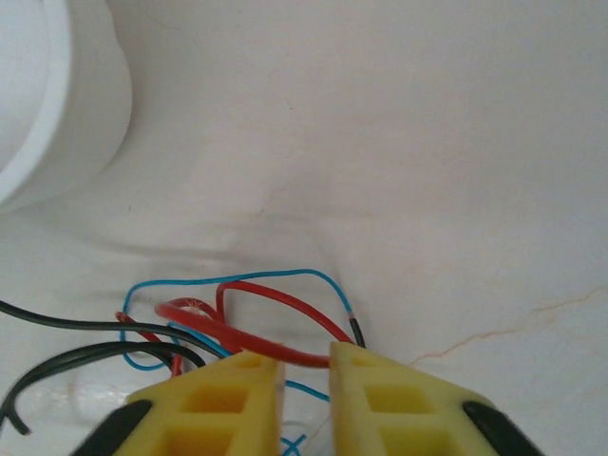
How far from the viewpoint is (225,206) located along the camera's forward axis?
15.7 centimetres

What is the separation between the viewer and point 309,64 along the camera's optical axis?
0.498ft

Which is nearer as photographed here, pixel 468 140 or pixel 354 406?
pixel 354 406

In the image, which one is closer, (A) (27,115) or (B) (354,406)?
(B) (354,406)

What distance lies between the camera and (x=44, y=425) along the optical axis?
16.6 centimetres

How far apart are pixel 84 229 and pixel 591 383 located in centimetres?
23.5

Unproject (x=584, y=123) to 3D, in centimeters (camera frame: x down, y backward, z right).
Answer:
(-4.4, -15.6, 11.9)

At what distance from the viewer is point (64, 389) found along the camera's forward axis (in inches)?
6.48

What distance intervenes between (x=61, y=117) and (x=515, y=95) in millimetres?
163

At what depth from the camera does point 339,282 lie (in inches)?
6.36

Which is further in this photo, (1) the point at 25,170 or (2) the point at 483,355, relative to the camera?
(2) the point at 483,355

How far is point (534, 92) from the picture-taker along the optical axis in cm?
15.4

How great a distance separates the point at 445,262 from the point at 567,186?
0.202ft

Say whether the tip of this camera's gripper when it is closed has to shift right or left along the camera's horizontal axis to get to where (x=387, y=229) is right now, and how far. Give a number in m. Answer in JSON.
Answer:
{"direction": "right", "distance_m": 0.035}

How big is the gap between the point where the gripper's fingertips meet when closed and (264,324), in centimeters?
7.2

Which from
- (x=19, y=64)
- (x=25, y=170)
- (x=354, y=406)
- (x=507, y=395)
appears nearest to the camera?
(x=354, y=406)

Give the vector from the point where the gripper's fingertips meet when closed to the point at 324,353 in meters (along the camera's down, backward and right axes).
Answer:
(0.022, -0.071, 0.008)

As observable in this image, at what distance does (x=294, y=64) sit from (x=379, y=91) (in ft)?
0.121

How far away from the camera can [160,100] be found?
152mm

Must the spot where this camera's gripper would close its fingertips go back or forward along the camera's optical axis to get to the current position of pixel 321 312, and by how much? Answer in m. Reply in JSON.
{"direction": "forward", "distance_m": 0.069}

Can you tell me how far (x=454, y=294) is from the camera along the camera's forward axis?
0.163 meters

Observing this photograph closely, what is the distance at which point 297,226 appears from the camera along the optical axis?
159 millimetres

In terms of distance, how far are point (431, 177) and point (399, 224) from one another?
0.95 inches

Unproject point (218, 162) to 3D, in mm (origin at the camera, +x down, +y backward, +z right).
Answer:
(-27, -155, -35)

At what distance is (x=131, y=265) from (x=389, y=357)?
11.9cm

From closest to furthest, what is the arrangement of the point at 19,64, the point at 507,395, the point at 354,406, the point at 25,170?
1. the point at 354,406
2. the point at 25,170
3. the point at 19,64
4. the point at 507,395

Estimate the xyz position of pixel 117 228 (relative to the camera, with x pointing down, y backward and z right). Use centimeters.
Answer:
(0.0, -15.7, -7.8)
